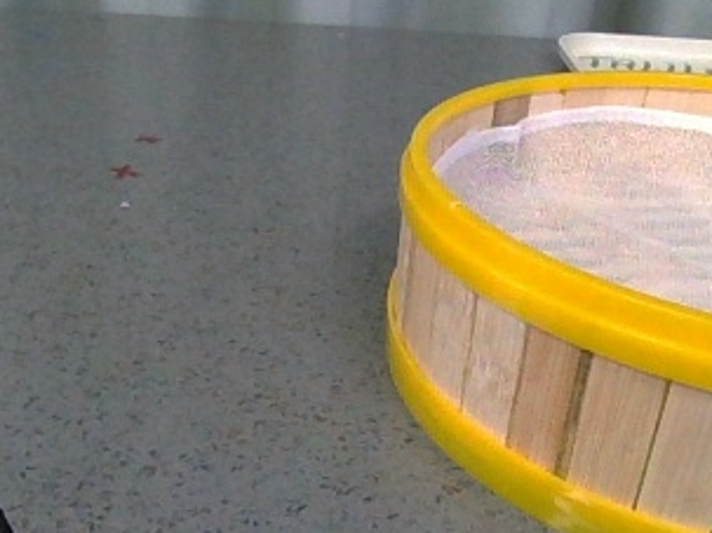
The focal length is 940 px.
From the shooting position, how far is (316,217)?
40.6 cm

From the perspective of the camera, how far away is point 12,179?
425 millimetres

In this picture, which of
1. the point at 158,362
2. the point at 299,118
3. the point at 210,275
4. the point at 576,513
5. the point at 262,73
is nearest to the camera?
the point at 576,513

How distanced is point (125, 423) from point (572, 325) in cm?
12.8

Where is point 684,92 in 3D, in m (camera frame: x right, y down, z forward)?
(0.130, -0.068, 0.383)

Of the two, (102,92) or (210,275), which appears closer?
(210,275)

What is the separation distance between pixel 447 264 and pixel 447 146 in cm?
9.3

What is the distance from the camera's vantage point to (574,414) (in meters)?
0.220

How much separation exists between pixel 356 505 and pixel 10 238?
0.203 m

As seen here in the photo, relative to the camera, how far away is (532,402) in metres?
0.227

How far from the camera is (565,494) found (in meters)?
0.226

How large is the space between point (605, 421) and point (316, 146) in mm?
302

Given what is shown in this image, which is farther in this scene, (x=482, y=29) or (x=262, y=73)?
(x=482, y=29)

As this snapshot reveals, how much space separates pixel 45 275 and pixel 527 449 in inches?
7.73

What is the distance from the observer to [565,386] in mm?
219

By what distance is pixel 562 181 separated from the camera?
1.199 feet

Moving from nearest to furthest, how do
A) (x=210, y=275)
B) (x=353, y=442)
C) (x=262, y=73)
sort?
1. (x=353, y=442)
2. (x=210, y=275)
3. (x=262, y=73)

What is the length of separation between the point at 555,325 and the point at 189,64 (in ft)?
1.542

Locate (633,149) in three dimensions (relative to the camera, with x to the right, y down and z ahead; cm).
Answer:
(11.0, -4.6, 38.2)

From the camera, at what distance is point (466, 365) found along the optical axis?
24.5cm

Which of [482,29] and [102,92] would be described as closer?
[102,92]

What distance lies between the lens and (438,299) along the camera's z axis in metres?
0.252

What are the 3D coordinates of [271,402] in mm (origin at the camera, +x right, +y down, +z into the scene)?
(-25, 41, 276)
